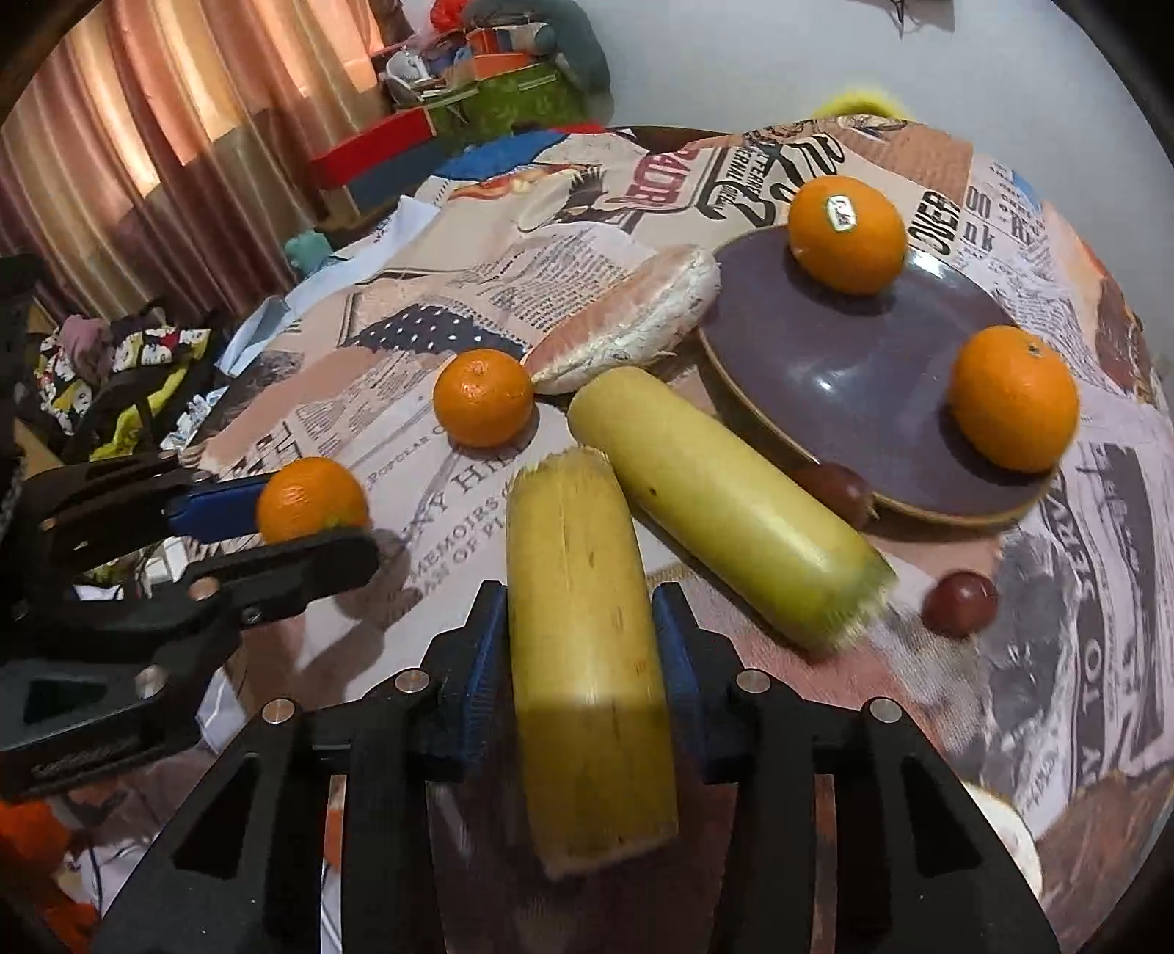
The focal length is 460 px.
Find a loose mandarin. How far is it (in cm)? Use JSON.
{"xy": [483, 398], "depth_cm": 15.1}
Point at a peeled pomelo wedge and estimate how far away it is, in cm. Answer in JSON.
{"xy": [632, 320], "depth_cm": 15.5}
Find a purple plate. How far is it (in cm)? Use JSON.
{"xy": [859, 390], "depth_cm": 15.7}
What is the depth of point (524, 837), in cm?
9.1
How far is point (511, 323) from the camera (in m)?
0.201
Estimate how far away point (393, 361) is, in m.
0.209
